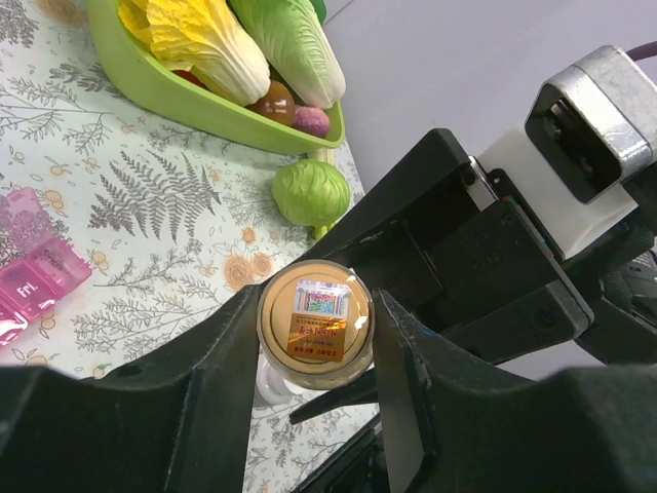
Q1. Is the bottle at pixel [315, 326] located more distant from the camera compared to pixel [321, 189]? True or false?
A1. false

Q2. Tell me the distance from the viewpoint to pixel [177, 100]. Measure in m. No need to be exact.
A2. 0.39 m

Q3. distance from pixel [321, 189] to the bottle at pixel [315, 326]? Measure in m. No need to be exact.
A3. 0.37 m

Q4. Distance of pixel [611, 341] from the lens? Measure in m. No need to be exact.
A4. 0.23 m

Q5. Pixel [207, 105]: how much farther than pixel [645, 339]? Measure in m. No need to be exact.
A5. 0.18 m

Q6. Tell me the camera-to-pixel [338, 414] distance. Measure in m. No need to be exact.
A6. 0.51 m

